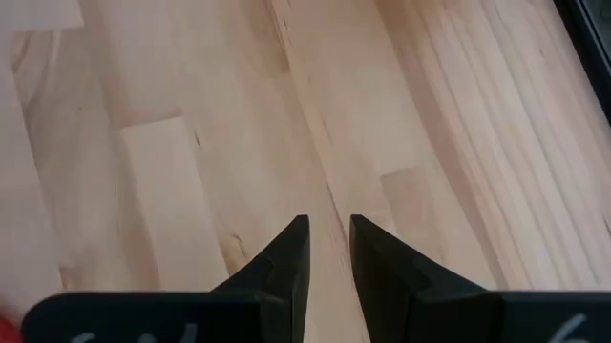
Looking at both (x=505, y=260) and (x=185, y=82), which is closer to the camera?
(x=185, y=82)

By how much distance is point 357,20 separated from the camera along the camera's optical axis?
0.959ft

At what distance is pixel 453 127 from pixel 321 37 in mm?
154

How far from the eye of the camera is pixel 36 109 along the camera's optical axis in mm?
196

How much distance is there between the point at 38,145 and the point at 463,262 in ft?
1.084

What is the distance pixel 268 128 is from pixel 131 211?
11.2 centimetres

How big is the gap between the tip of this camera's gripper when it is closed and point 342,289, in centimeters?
14.1

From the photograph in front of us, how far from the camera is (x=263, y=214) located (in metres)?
0.226

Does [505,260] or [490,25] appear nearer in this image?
[505,260]

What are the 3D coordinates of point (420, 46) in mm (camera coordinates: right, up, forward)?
(117, 129, 310)

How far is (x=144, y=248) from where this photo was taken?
198 mm

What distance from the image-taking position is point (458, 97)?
1.023 feet

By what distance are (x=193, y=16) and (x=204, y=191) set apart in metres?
0.140

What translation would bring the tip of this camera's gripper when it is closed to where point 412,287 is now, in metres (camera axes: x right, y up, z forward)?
(0.011, -0.004, -0.048)

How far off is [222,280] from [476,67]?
1.075 feet

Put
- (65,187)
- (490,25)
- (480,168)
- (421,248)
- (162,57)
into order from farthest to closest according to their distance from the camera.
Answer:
(490,25) > (480,168) > (421,248) > (162,57) > (65,187)

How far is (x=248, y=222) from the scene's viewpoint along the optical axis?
22.1cm

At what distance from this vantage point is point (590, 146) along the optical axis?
0.361 m

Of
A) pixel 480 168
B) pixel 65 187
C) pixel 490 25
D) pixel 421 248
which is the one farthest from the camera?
pixel 490 25

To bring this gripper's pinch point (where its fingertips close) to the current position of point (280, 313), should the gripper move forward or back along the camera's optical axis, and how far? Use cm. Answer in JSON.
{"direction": "back", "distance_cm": 6.0}

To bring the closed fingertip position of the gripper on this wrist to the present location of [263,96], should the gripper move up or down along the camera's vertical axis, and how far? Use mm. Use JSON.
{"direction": "up", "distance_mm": 80}

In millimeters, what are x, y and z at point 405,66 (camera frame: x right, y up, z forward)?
(98, 105, 299)

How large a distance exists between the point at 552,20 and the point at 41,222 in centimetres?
56.3

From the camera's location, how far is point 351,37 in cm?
28.6

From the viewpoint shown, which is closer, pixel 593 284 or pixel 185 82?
pixel 185 82

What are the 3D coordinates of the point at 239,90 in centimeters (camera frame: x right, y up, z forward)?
(-5.1, 6.6, 24.1)

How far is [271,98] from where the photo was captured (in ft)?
0.814
